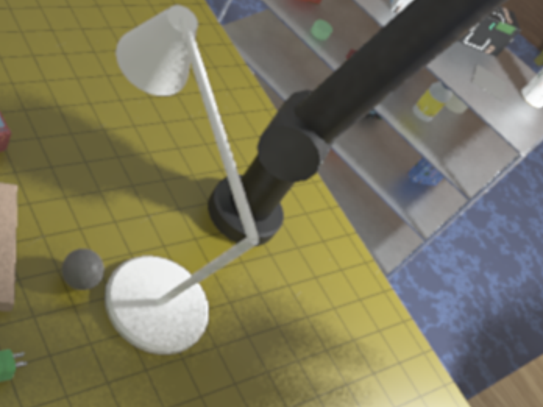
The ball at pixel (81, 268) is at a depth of 3.1 ft.
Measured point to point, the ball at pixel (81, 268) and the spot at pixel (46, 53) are 1.5 ft apart.
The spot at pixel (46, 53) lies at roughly 4.0 ft from the camera.
